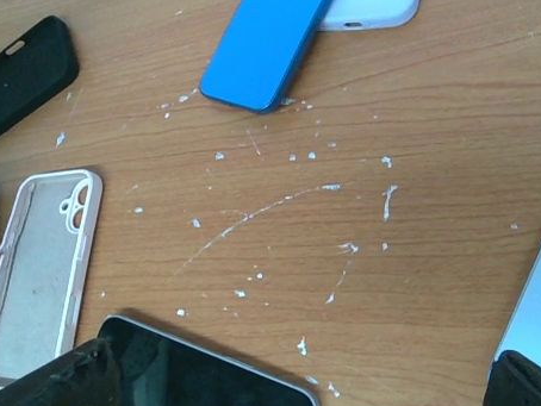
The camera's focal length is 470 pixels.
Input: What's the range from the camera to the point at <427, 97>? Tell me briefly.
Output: The point at <427, 97> lies at roughly 26.2 centimetres from the camera.
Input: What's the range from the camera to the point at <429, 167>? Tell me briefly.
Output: The point at <429, 167> lies at roughly 24.9 centimetres from the camera.
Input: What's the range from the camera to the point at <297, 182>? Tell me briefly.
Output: The point at <297, 182> lies at roughly 27.9 centimetres from the camera.
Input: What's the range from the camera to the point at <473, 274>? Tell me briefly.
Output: The point at <473, 274> lies at roughly 22.4 centimetres from the camera.
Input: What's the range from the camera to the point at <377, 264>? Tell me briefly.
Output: The point at <377, 264> lies at roughly 24.5 centimetres from the camera.
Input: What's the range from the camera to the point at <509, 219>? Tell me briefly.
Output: The point at <509, 219> lies at roughly 22.4 centimetres from the camera.
